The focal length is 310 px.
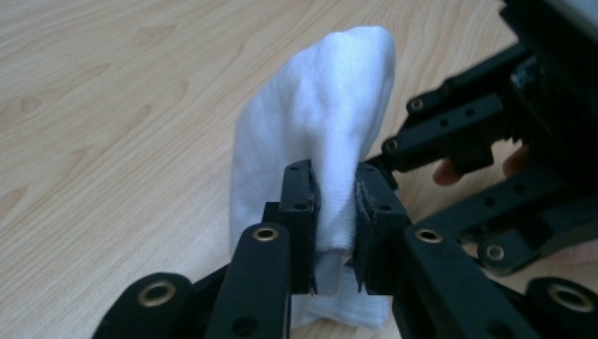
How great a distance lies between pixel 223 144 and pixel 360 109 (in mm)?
120

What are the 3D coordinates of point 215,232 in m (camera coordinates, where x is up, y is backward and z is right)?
(-0.033, -0.161, -0.044)

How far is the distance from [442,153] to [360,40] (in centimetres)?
7.1

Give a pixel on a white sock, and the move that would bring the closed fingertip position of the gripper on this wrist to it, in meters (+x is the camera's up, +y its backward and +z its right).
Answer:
(318, 119), offset (0.023, 0.016, -0.004)

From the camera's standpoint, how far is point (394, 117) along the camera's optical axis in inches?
8.91

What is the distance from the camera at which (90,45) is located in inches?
9.43

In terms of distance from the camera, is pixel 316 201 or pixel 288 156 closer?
pixel 316 201

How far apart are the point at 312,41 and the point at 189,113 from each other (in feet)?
0.435

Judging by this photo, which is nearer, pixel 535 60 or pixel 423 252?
pixel 423 252

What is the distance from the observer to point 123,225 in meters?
0.158

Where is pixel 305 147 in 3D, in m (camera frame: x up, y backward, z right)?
(0.007, -0.101, 0.002)

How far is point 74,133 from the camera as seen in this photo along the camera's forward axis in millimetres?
189

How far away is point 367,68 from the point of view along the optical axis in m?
0.099

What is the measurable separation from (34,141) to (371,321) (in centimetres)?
21.1

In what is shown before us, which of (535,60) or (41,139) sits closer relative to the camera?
(535,60)

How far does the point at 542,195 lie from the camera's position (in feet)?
0.324

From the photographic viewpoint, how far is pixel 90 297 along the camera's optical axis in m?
0.137

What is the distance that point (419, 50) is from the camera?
11.19 inches
